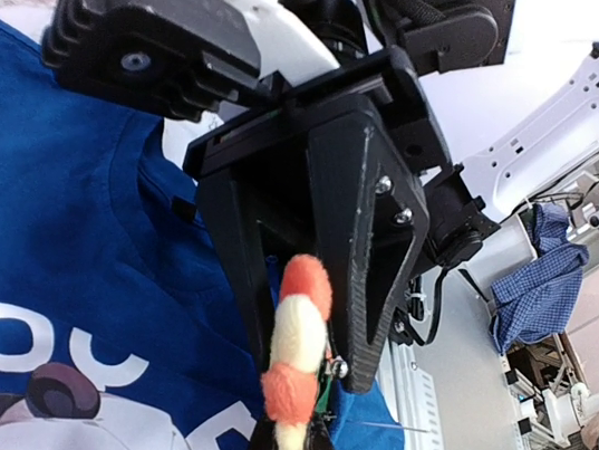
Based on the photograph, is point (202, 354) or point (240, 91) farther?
point (202, 354)

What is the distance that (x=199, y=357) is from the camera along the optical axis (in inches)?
7.00

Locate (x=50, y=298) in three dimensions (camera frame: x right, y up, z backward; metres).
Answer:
(-0.106, -0.031, -0.136)

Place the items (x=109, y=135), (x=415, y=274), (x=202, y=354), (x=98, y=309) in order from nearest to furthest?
1. (x=98, y=309)
2. (x=202, y=354)
3. (x=109, y=135)
4. (x=415, y=274)

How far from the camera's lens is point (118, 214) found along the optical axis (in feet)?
0.601

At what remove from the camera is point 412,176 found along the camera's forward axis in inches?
5.71

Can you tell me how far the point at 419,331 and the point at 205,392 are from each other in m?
0.338

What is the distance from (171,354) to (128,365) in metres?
0.023

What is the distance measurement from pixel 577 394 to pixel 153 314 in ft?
3.365

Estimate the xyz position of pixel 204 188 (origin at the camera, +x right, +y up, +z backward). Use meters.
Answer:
(-0.034, 0.013, -0.135)

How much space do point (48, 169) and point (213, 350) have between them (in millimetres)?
127

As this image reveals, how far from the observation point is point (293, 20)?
0.107 m

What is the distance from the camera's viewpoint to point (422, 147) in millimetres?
137

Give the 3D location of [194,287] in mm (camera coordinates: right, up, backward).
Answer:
(-57, -34, -199)

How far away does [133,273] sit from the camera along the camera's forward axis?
0.174 m

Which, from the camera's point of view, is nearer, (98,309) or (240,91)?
(240,91)

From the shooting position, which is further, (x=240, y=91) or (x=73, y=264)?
(x=73, y=264)

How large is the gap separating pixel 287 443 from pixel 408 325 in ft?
1.118

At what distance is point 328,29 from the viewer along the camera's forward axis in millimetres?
161

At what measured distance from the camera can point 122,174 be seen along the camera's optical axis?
19.7 centimetres

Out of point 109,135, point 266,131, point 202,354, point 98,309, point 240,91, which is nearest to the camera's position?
point 240,91

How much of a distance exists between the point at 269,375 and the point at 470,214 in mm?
331

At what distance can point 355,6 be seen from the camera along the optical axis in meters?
0.174
